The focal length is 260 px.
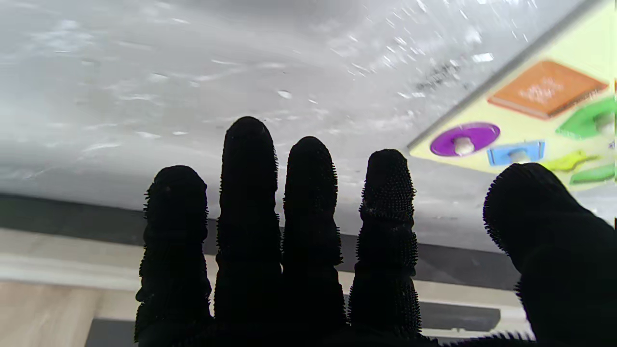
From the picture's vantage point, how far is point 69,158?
0.265m

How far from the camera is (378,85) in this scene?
167 mm

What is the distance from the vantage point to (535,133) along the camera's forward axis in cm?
19.8

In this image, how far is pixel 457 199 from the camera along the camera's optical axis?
1.111 feet

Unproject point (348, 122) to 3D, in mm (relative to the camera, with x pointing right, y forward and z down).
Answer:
(34, 202, -42)

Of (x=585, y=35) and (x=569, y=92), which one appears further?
(x=569, y=92)

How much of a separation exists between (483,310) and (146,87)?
27.58 inches

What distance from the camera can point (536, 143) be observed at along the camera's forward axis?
21.1 centimetres

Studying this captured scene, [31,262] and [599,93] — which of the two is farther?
[31,262]

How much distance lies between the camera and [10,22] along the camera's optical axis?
5.20 inches

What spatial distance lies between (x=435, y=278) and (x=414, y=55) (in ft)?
1.748

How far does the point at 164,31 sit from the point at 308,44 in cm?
7.6

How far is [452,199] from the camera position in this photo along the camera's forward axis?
0.339 m

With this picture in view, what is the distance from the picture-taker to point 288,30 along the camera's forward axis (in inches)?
5.31

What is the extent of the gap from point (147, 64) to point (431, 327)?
0.603 metres

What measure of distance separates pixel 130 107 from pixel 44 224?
0.312 m

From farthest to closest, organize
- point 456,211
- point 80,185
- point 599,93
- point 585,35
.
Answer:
point 456,211 → point 80,185 → point 599,93 → point 585,35

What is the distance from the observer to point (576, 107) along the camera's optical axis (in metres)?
0.171

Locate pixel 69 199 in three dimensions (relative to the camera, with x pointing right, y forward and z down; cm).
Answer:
(-33.9, 37.6, 3.3)

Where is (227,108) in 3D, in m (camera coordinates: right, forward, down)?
(-0.055, 0.190, -0.049)

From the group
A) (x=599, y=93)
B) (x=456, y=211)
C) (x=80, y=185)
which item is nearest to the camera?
(x=599, y=93)

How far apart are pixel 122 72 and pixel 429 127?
0.709ft

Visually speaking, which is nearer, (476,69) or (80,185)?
(476,69)
